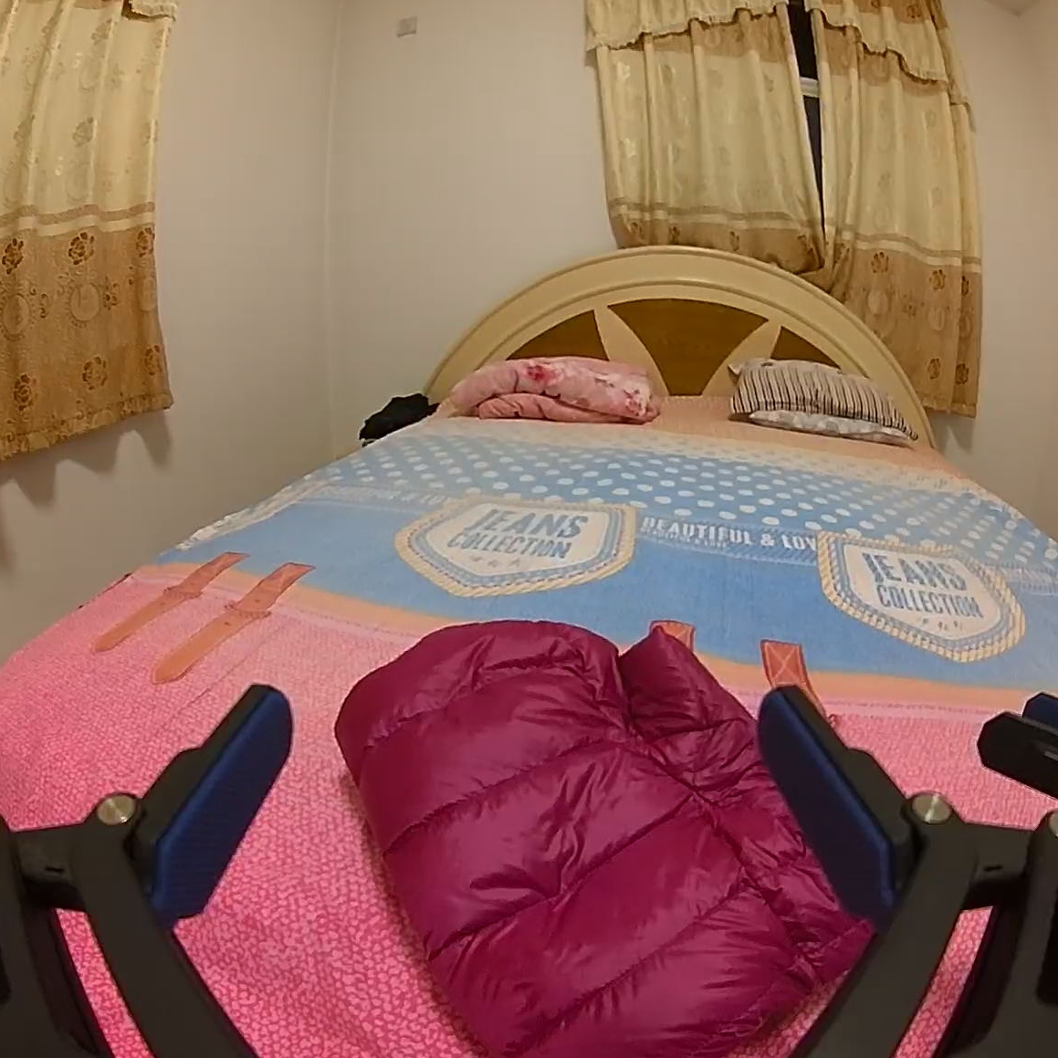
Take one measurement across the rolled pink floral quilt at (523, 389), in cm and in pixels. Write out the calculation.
Physical size ≈ 52.4 cm
Edge pixels: (453, 388), (653, 391)
Size in the image = sqrt((653 - 453)^2 + (391 - 388)^2) = 200 px
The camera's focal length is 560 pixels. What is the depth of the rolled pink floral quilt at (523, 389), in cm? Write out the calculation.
Distance = focal length * physical size / size in the image = 560 * 52.4 / 200 = 146.7 cm
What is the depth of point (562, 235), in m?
1.738
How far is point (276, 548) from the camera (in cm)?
67.4
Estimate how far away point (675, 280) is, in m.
1.646
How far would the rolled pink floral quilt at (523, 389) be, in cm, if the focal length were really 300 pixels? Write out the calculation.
Distance = focal length * physical size / size in the image = 300 * 52.4 / 200 = 78.6 cm
